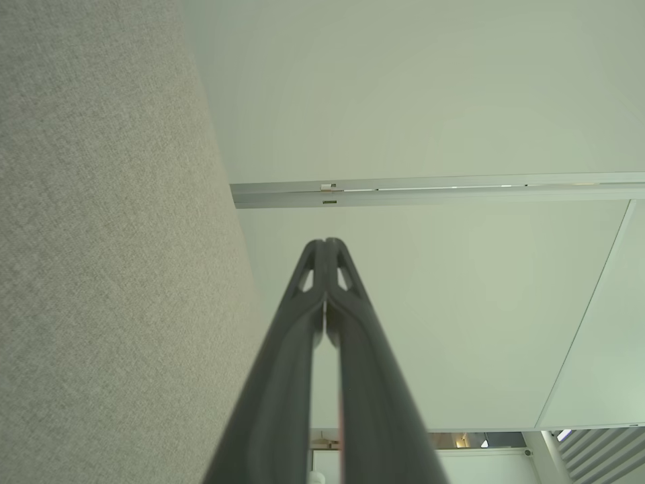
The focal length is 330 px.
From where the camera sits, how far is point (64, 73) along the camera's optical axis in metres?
0.16

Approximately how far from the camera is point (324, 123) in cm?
68.5

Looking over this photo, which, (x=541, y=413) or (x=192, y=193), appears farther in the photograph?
(x=541, y=413)

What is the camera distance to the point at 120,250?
0.21 meters

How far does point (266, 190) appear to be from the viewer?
31.04 inches

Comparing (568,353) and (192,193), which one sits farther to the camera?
(568,353)

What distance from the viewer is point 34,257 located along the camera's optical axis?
0.489 ft

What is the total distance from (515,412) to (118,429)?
4.513ft

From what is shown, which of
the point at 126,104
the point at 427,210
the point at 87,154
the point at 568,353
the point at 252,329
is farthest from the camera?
the point at 568,353

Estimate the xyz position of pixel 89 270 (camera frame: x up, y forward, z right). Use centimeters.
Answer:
(-1.6, 18.2, -13.4)

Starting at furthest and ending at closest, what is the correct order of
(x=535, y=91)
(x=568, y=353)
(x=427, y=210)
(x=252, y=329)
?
(x=568, y=353) > (x=427, y=210) > (x=535, y=91) > (x=252, y=329)

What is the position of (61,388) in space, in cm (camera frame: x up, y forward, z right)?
(-7.7, 16.5, -13.7)

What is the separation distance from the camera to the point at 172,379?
268 millimetres

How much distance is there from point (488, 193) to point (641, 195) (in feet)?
1.12

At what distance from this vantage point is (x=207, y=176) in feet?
1.17

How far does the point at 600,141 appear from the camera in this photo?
2.169 ft

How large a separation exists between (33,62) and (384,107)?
1.999 feet

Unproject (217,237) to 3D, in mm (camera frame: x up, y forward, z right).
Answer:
(5, 377, -122)

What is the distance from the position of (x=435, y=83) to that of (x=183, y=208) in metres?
0.56

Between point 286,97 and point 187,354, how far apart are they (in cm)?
54.0

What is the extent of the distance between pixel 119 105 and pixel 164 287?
0.449 ft

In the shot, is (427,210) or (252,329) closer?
(252,329)

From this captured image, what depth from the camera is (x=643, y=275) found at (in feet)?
2.74
